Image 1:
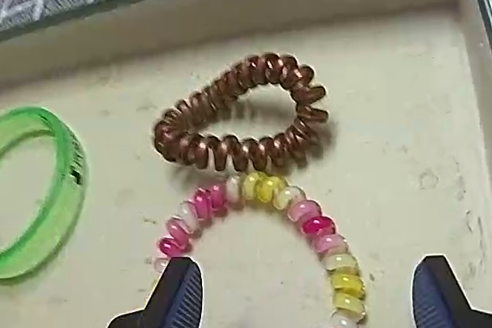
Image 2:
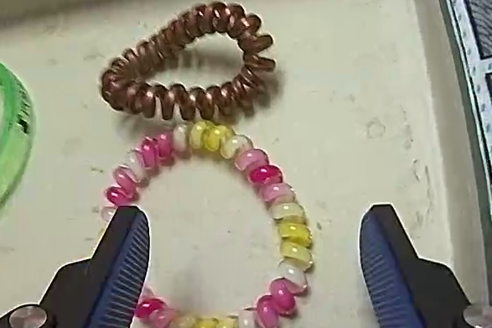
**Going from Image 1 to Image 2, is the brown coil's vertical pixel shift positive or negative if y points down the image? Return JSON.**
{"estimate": "negative"}

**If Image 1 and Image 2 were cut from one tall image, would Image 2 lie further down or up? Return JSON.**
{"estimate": "down"}

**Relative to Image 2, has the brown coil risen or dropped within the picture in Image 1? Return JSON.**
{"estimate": "dropped"}

